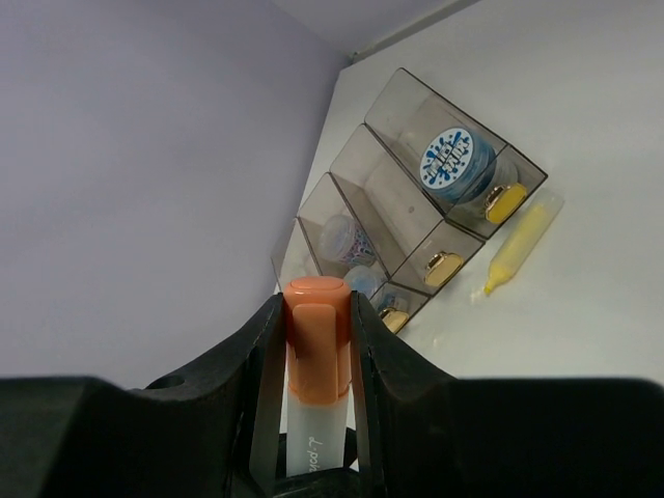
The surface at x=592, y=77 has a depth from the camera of 35.2 centimeters.
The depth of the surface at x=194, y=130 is 62.9 centimeters.
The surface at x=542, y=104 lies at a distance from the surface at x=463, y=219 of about 14.0 centimeters.
